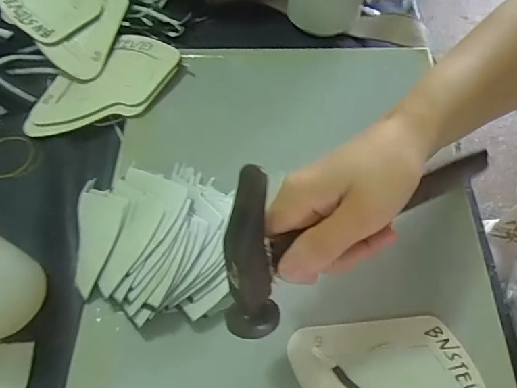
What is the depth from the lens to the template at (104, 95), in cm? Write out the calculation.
Edge pixels: (31, 137), (173, 47)
True span across the line of sight ≈ 15.9 cm
Span in pixels = sqrt((173 - 31)^2 + (137 - 47)^2) = 168 px
Focal length ≈ 440 px
Distance = focal length * true span / span in pixels = 440 * 15.9 / 168 = 41.6 cm
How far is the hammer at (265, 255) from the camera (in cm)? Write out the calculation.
Edge pixels: (236, 336), (483, 148)
True span across the line of sight ≈ 20.2 cm
Span in pixels = sqrt((483 - 236)^2 + (336 - 148)^2) = 310 px
Distance = focal length * true span / span in pixels = 440 * 20.2 / 310 = 28.7 cm
